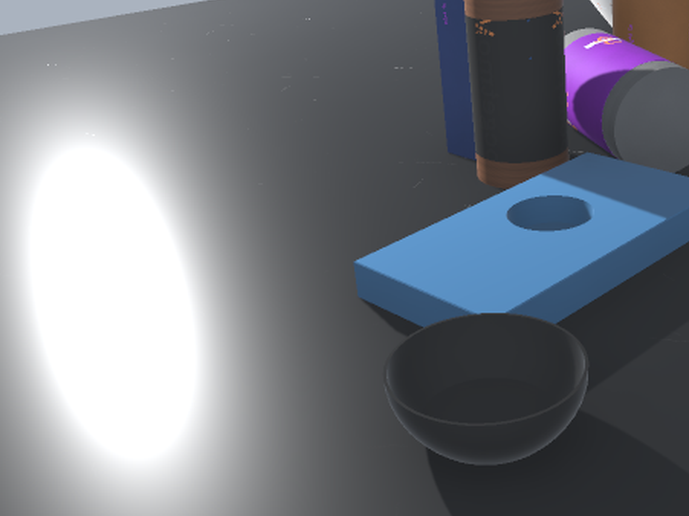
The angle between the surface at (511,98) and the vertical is 0°.
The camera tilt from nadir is 65°.
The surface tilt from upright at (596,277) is 0°.
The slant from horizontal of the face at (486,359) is 56°.
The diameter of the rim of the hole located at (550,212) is 4 centimetres.
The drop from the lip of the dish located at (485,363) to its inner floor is 2 centimetres.
